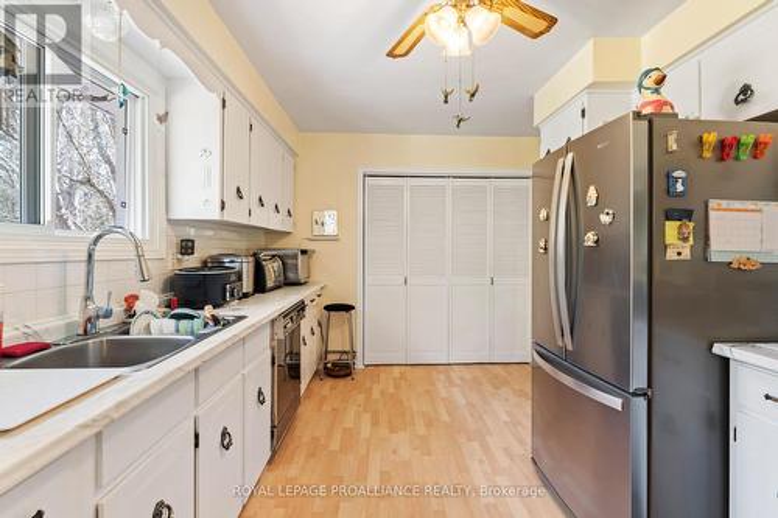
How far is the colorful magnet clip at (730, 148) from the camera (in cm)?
136.9
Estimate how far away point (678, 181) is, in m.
1.352
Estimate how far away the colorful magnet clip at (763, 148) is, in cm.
137.4
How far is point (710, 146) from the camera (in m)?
1.358
